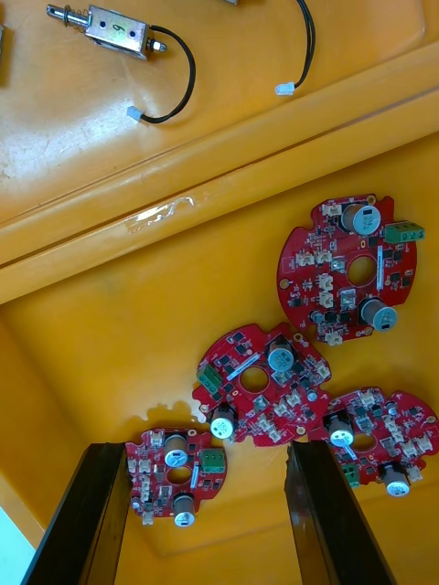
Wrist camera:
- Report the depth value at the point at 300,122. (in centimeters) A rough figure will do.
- 14cm
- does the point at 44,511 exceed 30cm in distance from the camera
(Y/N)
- N
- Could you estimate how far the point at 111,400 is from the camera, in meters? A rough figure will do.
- 0.26m
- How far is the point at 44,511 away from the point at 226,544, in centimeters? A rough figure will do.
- 17cm
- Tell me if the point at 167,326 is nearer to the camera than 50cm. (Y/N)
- Y
